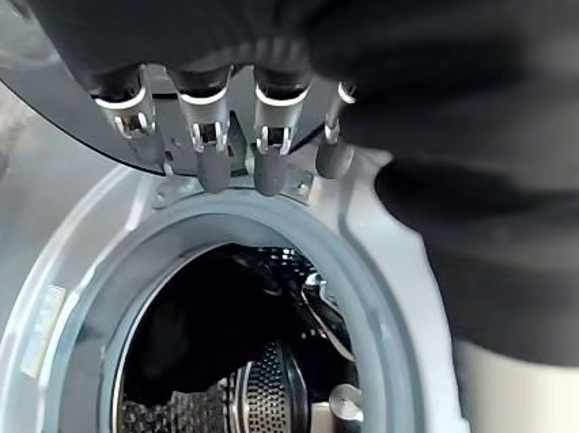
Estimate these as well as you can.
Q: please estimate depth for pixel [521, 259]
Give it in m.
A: 0.064 m.
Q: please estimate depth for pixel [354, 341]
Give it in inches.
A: 10.3 in.
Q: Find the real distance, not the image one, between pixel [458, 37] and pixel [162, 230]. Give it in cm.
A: 36.9 cm.
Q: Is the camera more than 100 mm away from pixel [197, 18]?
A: No.
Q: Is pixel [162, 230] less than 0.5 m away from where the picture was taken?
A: Yes.
